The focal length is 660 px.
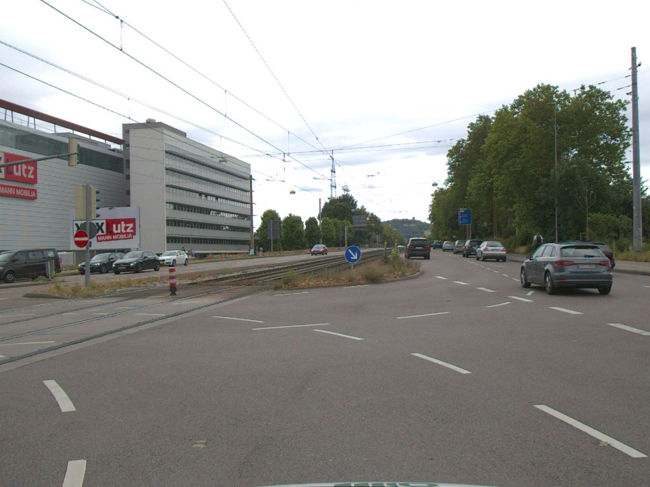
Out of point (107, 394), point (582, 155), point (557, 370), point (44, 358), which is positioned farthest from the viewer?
point (582, 155)

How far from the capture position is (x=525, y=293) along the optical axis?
18207mm

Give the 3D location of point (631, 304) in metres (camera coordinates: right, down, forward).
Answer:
(7.02, 1.34, 14.74)

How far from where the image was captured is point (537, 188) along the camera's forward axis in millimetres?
57211

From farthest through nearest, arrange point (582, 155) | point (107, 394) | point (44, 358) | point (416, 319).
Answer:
point (582, 155), point (416, 319), point (44, 358), point (107, 394)

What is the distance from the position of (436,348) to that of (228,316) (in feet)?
18.1

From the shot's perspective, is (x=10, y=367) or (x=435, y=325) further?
(x=435, y=325)

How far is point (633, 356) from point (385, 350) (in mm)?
3241

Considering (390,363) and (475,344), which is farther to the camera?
(475,344)

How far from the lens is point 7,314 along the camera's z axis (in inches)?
612

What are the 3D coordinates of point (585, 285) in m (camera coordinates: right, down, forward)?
(6.96, 1.09, 17.30)

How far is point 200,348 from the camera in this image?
9.61 meters

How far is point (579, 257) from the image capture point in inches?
683

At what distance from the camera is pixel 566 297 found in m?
17.0

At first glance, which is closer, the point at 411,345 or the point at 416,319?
the point at 411,345

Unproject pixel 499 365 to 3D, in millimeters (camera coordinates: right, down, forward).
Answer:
(2107, 1413, 7859)

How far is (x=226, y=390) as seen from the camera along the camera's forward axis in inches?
272

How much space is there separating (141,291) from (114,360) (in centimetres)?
1401

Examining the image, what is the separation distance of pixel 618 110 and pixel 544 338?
174ft

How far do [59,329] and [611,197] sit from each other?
45497 mm

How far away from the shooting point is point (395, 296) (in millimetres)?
17996

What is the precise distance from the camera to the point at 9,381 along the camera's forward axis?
749cm

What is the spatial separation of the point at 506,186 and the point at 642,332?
52.5 m
